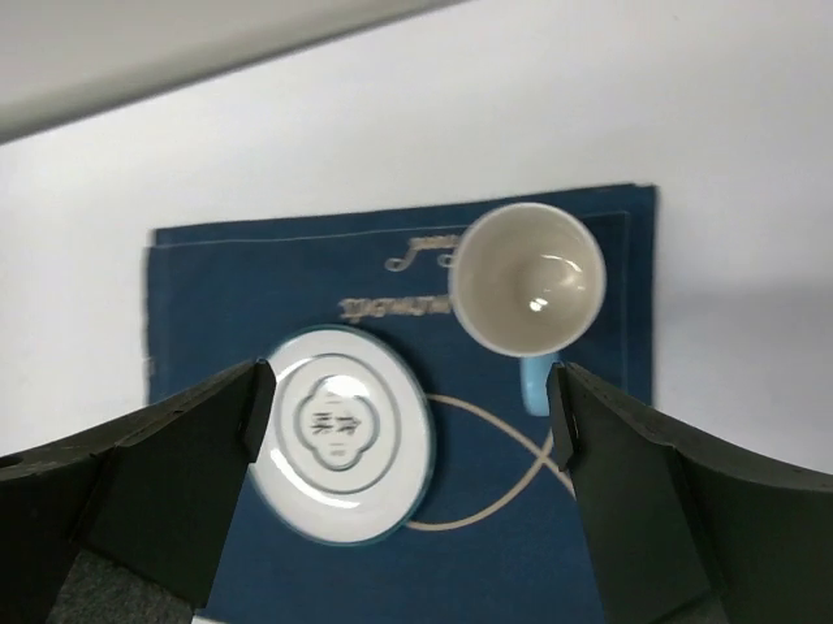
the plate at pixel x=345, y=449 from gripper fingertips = 29.8 centimeters
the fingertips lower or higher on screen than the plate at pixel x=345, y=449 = higher
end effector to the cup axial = 17.0 centimeters
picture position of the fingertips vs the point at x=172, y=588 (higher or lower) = higher
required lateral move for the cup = right
